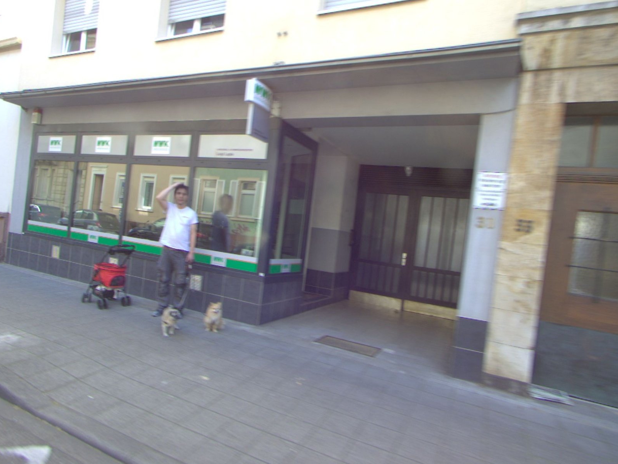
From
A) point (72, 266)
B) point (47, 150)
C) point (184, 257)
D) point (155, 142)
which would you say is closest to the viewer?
point (184, 257)

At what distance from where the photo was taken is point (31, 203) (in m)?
7.79

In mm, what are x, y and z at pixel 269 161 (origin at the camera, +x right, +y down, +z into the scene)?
(-559, -949, 5374)

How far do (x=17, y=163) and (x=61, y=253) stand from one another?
7.93ft

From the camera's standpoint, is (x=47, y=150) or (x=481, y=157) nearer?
(x=481, y=157)

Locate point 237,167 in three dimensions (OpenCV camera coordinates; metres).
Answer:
(-1.04, -0.90, 5.55)

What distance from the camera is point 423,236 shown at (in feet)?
26.4

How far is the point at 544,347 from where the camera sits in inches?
164

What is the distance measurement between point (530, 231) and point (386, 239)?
4441mm

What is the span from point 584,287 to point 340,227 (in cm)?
449

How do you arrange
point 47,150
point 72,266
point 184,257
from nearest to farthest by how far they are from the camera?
1. point 184,257
2. point 72,266
3. point 47,150

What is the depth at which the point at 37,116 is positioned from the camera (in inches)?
301

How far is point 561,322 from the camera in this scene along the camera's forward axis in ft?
13.6

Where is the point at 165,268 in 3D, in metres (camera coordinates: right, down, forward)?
(-2.01, 0.49, 5.27)

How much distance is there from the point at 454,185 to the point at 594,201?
3788 millimetres

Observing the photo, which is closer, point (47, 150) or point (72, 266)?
point (72, 266)

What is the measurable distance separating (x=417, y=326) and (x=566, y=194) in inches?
130

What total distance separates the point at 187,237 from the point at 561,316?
15.3 feet

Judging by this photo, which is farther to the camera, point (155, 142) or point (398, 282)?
point (398, 282)

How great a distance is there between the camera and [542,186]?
3942mm

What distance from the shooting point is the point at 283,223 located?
7.04 m

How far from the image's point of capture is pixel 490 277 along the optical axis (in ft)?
13.6

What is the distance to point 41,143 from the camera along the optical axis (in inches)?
304
